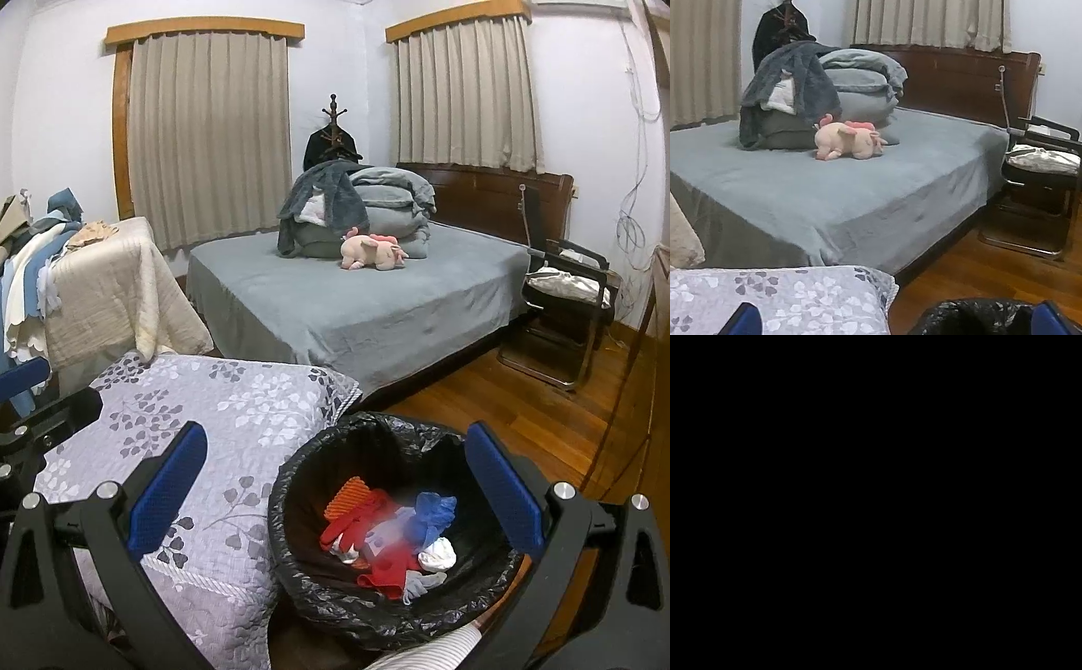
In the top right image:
Along the viewing direction, how far away is pixel <824, 226> (feet)? Roughly is fine. Just the number.
3
What depth would a depth sensor at the camera report for pixel <1037, 19> (feet)? Roughly is fine. Just the number.
7
Of pixel <991, 268> and pixel <727, 67>, which lies nearer to the camera?
pixel <991, 268>
how far is pixel <1043, 257> from pixel <991, 268> in real life
Use feet. Roughly is fine. Just the number.
1
Give me the depth of pixel <948, 261>. Use feet. Roughly is fine. Just the number.
5
Tell me the distance from the viewpoint to pixel <1043, 257>. Use feet. Roughly is fine. Just the number.
5
